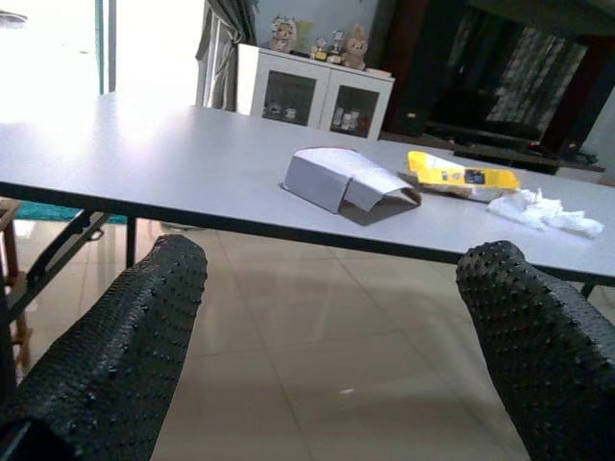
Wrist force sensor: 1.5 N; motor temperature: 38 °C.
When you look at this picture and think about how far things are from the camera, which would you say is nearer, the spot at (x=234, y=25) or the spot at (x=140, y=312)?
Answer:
spot at (x=140, y=312)
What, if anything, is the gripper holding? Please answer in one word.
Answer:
Nothing
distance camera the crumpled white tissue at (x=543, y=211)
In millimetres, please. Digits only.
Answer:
639
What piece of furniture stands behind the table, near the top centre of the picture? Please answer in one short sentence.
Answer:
It is a white cabinet with glass-panelled doors.
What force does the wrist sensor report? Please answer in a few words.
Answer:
1.5 N
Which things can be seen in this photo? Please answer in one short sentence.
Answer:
A table with a folded piece of card, a yellow packet and a crumpled tissue on it is visible, along with a white cabinet, curtains, a tiled floor and two black gripper fingers.
